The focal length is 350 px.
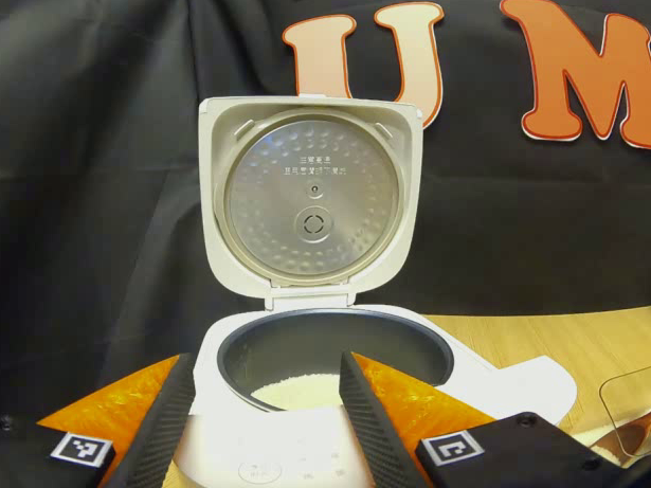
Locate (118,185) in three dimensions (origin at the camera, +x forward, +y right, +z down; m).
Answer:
(0.631, -0.452, -0.140)

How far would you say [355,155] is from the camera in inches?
14.29

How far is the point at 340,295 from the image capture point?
0.42m

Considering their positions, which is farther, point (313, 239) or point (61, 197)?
point (61, 197)

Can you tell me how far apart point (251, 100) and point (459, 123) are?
1.347ft

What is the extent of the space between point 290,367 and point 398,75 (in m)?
0.59

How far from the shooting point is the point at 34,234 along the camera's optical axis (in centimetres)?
45.4

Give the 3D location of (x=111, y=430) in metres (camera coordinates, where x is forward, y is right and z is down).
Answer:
(0.074, -0.061, 0.068)

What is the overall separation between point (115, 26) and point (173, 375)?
35.07 inches

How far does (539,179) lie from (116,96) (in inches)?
35.63

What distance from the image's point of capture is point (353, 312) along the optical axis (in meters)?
0.39

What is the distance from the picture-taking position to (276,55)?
2.339 feet

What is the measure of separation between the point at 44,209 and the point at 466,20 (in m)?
0.90

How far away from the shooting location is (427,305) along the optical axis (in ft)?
2.35

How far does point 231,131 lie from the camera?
322 millimetres

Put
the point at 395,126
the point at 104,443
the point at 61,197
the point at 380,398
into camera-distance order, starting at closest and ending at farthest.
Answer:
the point at 104,443 < the point at 380,398 < the point at 395,126 < the point at 61,197

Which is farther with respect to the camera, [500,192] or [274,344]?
[500,192]

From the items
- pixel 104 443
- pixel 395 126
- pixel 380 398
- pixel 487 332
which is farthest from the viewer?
pixel 487 332

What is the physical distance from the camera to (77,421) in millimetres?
72

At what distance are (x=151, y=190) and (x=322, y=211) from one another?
529 mm

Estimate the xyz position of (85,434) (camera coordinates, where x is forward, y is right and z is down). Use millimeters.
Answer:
(67, -66, 68)

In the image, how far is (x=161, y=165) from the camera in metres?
0.73
